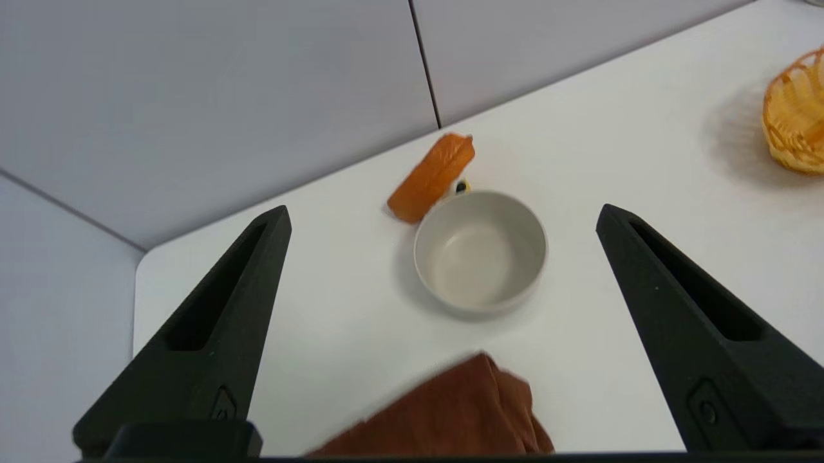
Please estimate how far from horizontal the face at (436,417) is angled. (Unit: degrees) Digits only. 5
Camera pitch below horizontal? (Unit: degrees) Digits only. 58
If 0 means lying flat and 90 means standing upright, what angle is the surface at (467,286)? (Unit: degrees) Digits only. 3
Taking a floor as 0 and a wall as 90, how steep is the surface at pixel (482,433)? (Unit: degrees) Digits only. 28
